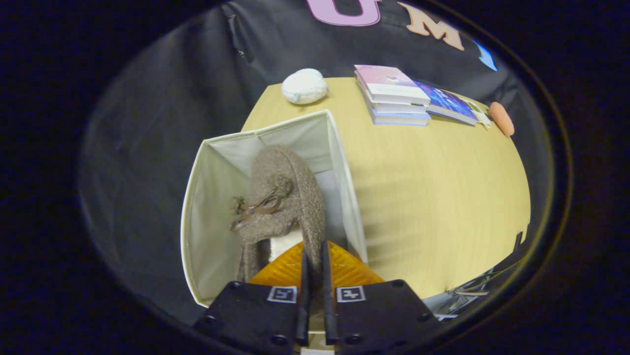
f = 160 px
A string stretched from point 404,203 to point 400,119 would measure 24.3 cm.
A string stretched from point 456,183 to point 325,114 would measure 33.9 cm.
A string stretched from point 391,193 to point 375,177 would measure 4.8 cm.
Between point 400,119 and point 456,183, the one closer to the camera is point 456,183.
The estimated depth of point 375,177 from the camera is 30.6 cm.
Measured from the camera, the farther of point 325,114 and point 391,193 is point 391,193.
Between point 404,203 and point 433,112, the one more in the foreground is point 404,203.
